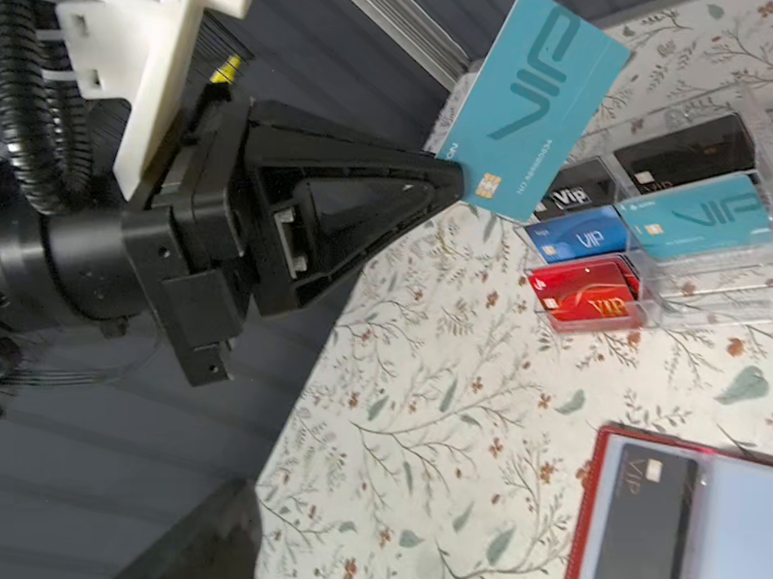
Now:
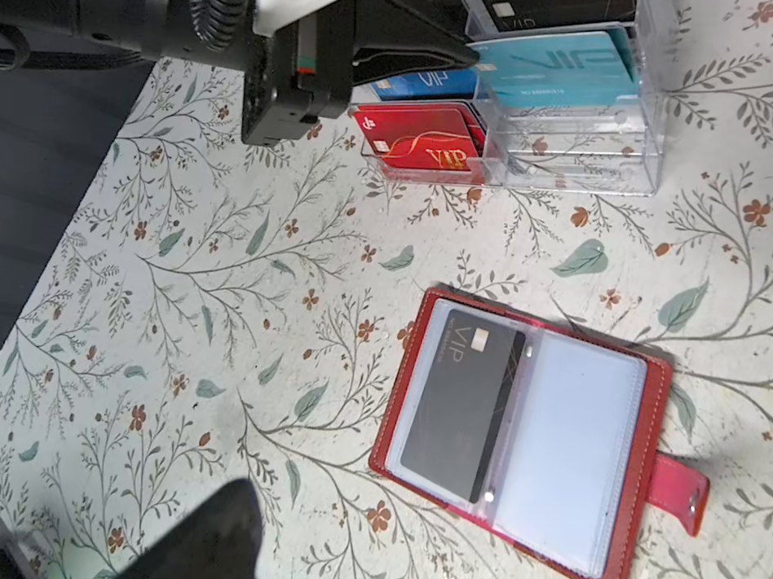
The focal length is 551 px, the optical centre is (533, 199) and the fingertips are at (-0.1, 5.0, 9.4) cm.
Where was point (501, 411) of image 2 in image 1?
[683, 542]
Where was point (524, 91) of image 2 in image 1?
[669, 242]
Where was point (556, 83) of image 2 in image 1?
[700, 232]
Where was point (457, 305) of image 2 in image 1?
[629, 439]
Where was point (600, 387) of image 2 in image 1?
out of view
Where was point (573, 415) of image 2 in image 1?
[755, 541]
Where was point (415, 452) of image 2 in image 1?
out of view
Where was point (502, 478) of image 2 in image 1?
out of view
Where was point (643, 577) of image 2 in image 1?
out of view
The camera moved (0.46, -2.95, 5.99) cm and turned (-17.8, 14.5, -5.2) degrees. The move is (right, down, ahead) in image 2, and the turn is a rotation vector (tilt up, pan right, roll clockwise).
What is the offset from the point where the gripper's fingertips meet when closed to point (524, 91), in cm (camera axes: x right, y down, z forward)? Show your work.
Match in image 1: (669, 242)
Lens distortion: small, but non-square pixels can throw off triangulation
Estimated depth ~ 31.8 cm
Right of the camera ~ -0.5 cm
Down from the camera ~ -5.8 cm
Offset = (right, down, depth) - fingertips = (-0.5, -5.8, 31.8) - (-0.1, 5.0, 9.4) = (-0.4, -10.8, 22.4) cm
Between the fingers? no
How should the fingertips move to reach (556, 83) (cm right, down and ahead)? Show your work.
Match in image 1: (700, 232)
Lens distortion: small, but non-square pixels can throw off triangulation
Estimated depth ~ 30.4 cm
Right of the camera ~ 1.3 cm
Down from the camera ~ -6.0 cm
Offset = (right, down, depth) - fingertips = (1.3, -6.0, 30.4) - (-0.1, 5.0, 9.4) = (1.4, -11.0, 21.0) cm
Between the fingers? no
